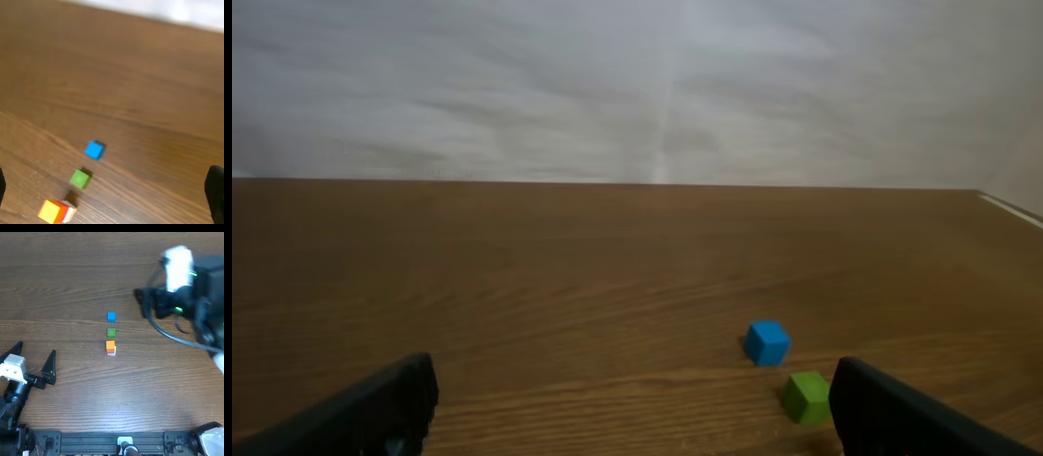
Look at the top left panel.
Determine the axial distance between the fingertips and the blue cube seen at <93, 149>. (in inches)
9.2 in along the approach axis.
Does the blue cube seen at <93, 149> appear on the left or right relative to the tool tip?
The blue cube seen at <93, 149>? left.
